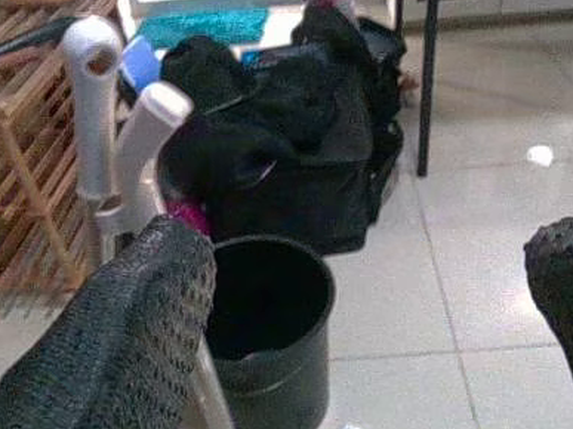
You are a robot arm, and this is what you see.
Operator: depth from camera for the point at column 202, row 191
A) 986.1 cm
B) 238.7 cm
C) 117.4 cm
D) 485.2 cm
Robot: C) 117.4 cm
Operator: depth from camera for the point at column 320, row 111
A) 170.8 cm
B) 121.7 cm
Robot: B) 121.7 cm
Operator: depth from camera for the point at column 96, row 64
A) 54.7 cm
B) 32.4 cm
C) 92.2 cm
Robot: B) 32.4 cm
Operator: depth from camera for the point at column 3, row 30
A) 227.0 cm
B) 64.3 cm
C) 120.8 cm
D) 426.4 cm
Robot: C) 120.8 cm
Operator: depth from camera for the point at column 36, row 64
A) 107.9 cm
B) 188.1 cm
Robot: A) 107.9 cm
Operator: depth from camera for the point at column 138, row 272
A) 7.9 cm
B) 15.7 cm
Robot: A) 7.9 cm
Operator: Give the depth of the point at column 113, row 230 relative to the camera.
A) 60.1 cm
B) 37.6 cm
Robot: B) 37.6 cm
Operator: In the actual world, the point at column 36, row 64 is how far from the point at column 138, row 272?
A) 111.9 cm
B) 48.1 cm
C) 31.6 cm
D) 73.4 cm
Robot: A) 111.9 cm
